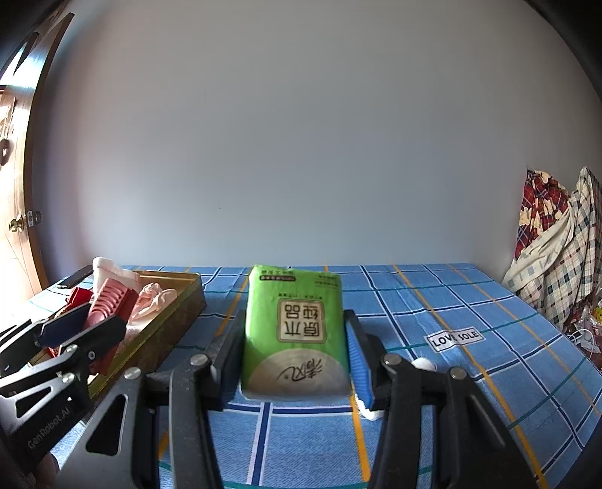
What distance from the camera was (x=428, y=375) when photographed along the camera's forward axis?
63 millimetres

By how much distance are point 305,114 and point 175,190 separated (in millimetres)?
332

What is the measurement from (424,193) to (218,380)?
57.6 cm

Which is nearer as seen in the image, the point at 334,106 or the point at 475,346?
the point at 475,346

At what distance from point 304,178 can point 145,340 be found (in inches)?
16.39

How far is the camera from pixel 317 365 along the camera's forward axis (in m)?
0.080

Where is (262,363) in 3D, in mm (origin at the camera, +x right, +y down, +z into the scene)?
(-11, 39, 79)

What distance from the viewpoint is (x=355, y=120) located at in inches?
16.95

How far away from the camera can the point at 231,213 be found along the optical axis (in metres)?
0.495

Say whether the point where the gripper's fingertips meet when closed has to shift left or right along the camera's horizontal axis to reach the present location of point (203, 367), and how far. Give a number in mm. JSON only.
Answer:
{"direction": "left", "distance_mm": 29}

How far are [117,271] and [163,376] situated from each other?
323 mm

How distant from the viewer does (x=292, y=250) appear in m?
0.527

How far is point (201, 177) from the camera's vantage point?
1.526ft

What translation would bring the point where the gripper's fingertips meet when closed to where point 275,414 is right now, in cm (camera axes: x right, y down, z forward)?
(-1.7, 10.9, 5.0)

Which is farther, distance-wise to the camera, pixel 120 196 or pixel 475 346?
pixel 120 196

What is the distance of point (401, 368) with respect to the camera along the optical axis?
0.064 meters

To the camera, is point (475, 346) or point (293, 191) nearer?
point (475, 346)

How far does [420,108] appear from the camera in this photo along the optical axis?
0.411 m

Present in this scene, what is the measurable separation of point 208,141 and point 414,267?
0.567m

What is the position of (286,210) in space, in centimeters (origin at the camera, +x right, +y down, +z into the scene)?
(-1.4, -10.0, 49.7)

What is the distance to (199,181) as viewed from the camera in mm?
468

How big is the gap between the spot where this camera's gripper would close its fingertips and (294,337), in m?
0.046

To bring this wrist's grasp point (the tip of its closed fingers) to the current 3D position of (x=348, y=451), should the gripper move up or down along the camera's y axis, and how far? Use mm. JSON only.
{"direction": "down", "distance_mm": 123}

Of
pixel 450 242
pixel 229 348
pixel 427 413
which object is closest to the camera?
pixel 229 348

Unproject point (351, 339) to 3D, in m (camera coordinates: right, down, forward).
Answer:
(0.023, 0.032, 0.086)

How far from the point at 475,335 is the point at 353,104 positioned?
49.7 cm

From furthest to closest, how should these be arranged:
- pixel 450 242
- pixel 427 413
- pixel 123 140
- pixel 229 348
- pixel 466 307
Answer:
pixel 450 242
pixel 123 140
pixel 466 307
pixel 427 413
pixel 229 348
